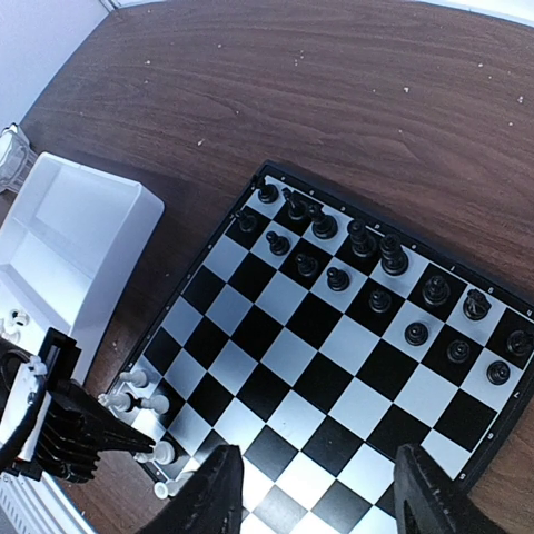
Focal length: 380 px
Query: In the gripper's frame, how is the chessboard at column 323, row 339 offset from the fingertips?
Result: right 0.5 cm; down 6.6 cm; forward 15.5 cm
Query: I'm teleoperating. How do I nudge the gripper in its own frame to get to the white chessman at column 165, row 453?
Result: left 11.8 cm; down 15.1 cm; forward 11.2 cm
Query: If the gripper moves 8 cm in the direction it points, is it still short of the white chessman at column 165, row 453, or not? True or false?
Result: true
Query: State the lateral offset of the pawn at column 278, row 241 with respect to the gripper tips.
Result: left 2.9 cm
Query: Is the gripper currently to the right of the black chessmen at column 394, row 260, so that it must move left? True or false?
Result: false
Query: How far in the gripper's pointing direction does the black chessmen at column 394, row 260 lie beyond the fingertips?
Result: ~17.3 cm
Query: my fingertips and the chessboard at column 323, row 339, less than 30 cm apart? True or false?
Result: true
